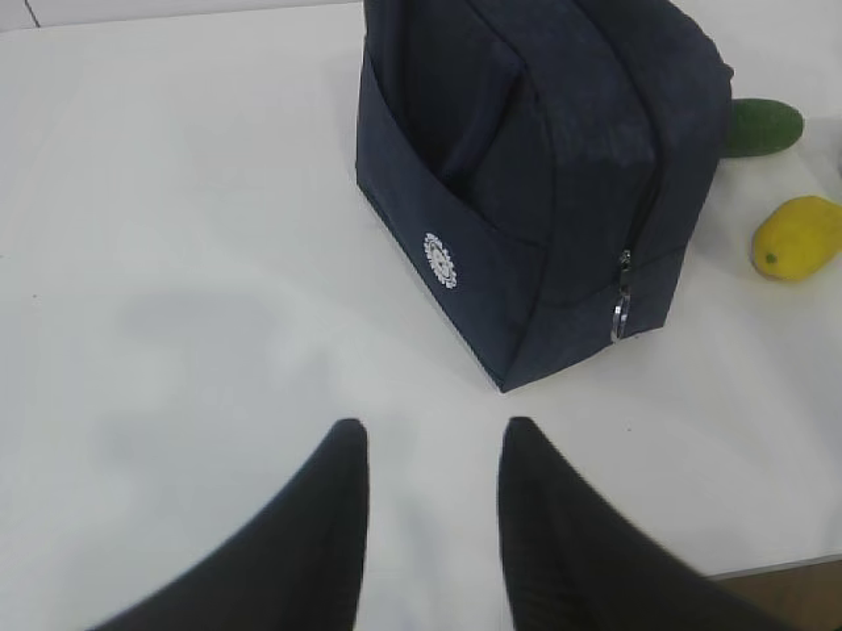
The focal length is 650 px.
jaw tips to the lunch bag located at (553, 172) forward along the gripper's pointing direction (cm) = 17
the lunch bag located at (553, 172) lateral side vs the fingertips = right
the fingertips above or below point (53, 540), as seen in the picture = above
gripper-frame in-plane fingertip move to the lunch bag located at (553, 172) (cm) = right: 5, then up: 2
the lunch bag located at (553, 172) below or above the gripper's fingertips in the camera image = above
